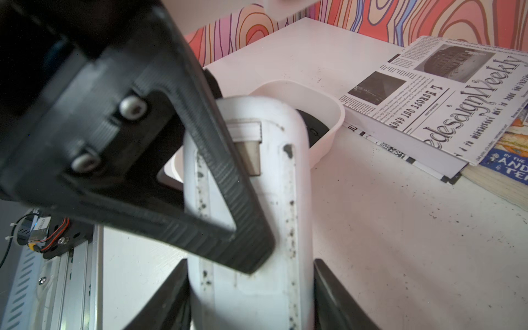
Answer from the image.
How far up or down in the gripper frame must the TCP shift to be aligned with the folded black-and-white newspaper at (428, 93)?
Up by 0.052 m.
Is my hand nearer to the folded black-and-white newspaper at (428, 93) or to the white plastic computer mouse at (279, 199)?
The white plastic computer mouse.
